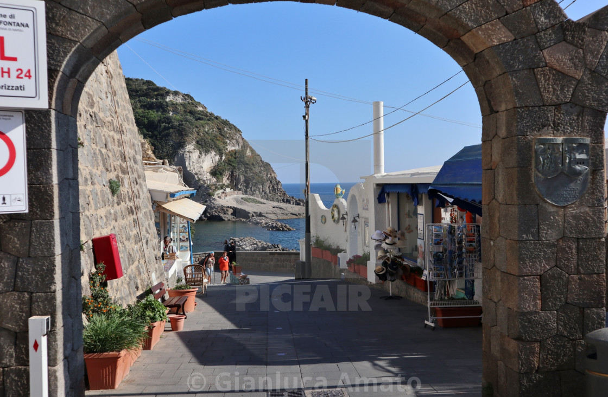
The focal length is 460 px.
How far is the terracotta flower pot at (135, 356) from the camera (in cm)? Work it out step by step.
Edges: (142, 349), (129, 365)
True size ≈ 24.5 cm
Size in the image = sqrt((142 - 129)^2 + (365 - 349)^2) = 21 px
Depth = focal length * true size / size in the image = 460 * 24.5 / 21 = 536.7 cm
